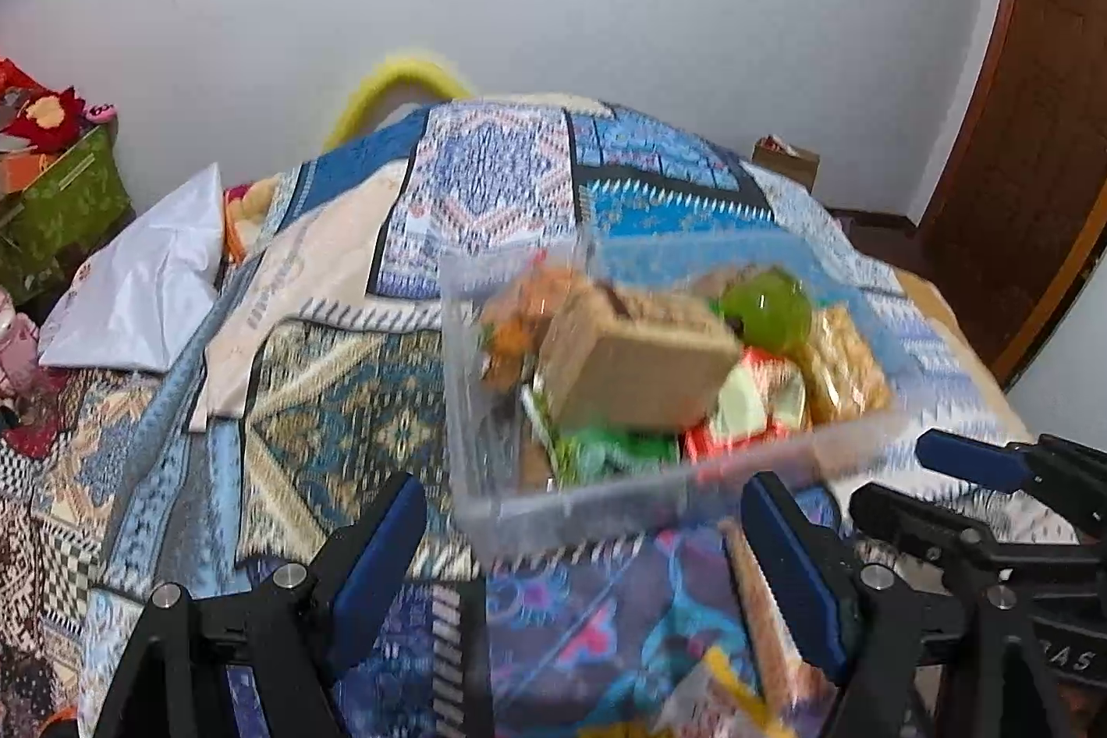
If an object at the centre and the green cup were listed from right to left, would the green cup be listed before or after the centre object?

Before

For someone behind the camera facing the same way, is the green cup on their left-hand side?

No

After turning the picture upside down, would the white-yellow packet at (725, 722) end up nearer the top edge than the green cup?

Yes

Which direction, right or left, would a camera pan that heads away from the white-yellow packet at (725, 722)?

Left

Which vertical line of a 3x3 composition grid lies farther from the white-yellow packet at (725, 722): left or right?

Left

